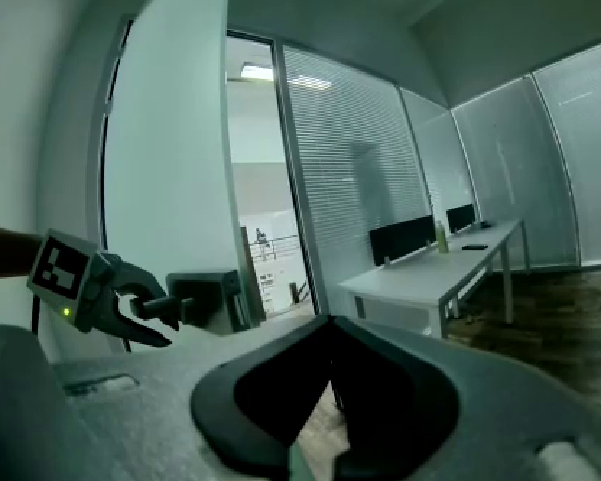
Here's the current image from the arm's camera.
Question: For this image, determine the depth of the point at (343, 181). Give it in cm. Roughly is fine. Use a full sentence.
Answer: The depth of the point at (343, 181) is 122 cm.

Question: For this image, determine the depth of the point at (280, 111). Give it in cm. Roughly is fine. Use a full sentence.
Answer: The depth of the point at (280, 111) is 105 cm.

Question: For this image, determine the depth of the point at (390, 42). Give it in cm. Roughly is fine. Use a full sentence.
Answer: The depth of the point at (390, 42) is 160 cm.

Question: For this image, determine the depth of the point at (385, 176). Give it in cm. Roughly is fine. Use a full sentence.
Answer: The depth of the point at (385, 176) is 139 cm.

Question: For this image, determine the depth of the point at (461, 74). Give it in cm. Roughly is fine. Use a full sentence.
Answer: The depth of the point at (461, 74) is 182 cm.

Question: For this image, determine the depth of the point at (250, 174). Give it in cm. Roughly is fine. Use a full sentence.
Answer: The depth of the point at (250, 174) is 225 cm.

